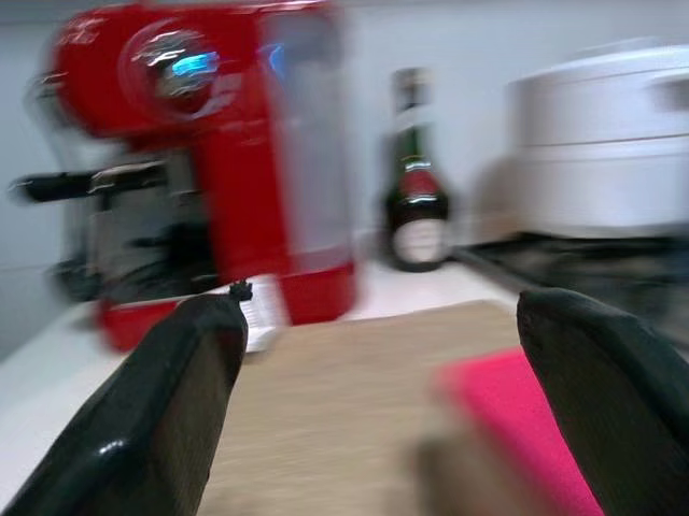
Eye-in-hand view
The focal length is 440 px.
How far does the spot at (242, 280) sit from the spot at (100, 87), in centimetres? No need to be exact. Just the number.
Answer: 19
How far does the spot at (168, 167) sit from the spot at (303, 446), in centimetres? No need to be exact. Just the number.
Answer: 29
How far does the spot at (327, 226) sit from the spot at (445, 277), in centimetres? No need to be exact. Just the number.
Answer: 18
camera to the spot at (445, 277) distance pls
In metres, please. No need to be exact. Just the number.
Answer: 0.51
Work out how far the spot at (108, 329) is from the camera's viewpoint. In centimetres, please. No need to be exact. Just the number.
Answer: 39
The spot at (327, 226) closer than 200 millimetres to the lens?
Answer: nope
